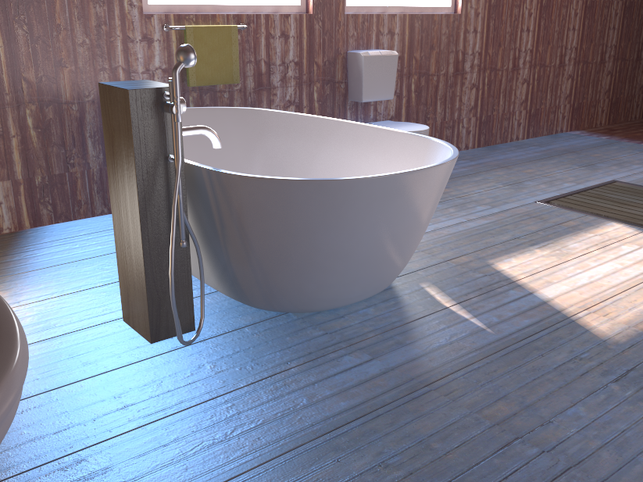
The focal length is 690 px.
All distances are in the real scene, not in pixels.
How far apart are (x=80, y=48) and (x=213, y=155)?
94 cm

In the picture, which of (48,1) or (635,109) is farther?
(635,109)

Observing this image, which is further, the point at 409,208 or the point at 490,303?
the point at 490,303

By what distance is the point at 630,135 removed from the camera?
703 centimetres

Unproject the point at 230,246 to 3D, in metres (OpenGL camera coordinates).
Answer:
(-0.35, -0.02, -2.72)

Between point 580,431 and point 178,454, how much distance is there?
1.22 m

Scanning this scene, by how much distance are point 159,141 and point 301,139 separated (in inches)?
58.4

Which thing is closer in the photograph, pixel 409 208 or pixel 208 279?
pixel 409 208

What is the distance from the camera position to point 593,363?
251 centimetres

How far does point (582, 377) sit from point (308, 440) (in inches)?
40.5

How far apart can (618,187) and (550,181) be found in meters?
0.47

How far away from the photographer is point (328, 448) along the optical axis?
2025 millimetres

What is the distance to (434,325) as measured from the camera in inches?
111

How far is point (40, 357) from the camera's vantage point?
2.56m

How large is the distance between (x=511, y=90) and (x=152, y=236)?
4.78 m

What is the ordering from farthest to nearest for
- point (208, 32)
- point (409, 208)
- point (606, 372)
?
point (208, 32)
point (409, 208)
point (606, 372)

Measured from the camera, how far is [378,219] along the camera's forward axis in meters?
2.61

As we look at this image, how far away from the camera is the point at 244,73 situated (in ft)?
15.3

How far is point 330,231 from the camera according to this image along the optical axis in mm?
2557

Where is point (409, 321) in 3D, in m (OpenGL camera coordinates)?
(0.36, -0.33, -2.85)

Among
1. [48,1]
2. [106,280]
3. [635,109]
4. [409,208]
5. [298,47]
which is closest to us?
[409,208]

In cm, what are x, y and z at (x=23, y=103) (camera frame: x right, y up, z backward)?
(-163, 75, -385)

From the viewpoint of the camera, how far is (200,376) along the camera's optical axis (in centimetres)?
242
